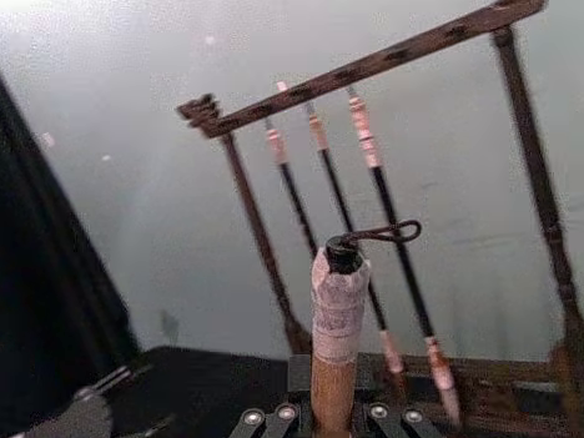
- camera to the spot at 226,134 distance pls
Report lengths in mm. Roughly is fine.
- 438 mm or so.
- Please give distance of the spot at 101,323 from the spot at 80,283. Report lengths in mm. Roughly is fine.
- Roughly 91 mm in a straight line.
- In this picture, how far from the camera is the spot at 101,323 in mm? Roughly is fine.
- Roughly 1006 mm from the viewpoint.
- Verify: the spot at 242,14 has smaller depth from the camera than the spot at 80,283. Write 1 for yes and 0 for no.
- 1
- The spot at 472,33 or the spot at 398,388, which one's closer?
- The spot at 472,33 is closer to the camera.
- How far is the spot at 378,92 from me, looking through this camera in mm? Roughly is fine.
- It's about 463 mm away.
